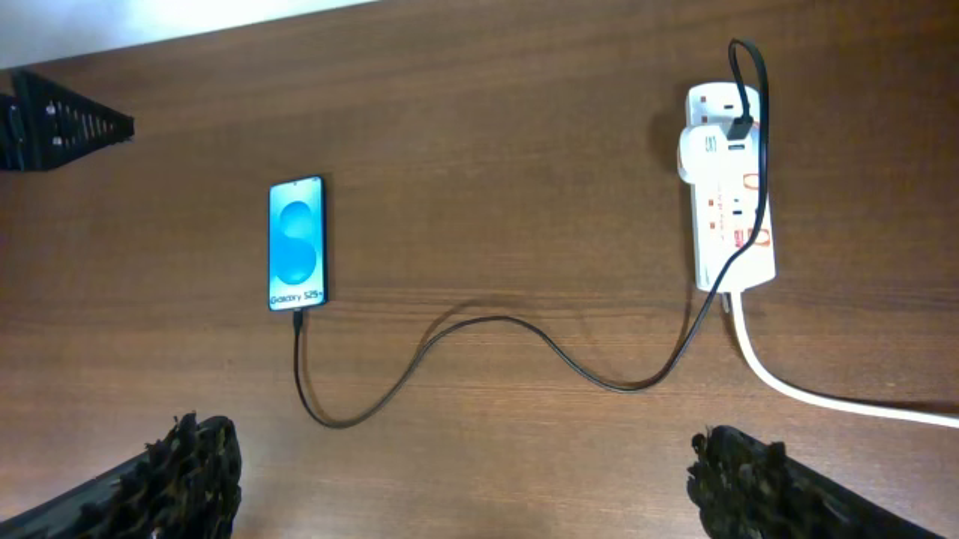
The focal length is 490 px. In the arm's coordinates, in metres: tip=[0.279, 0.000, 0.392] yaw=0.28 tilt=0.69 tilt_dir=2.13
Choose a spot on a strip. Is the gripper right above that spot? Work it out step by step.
Strip: at (728, 202)
Going straight down, the gripper lands at: (566, 394)
Gap right in the picture ~ 0.159 m
Gap up in the picture ~ 0.177 m
Picture right, in the arm's axes = (cos(yaw), sin(yaw)) = (cos(0.28), sin(0.28)) = (0.961, 0.276)
Picture up, in the arm's axes = (-sin(yaw), cos(yaw)) = (-0.276, 0.961)
Move = gap right * picture right + gap up * picture up = 0.159 * (0.961, 0.276) + 0.177 * (-0.276, 0.961) = (0.104, 0.214) m
New position = tip + move = (0.279, 0.000) + (0.104, 0.214) = (0.383, 0.214) m
Length of the move = sqrt(0.104**2 + 0.214**2) = 0.238 m
Lined up (within 0.02 m)? 0.238 >= 0.02, so no
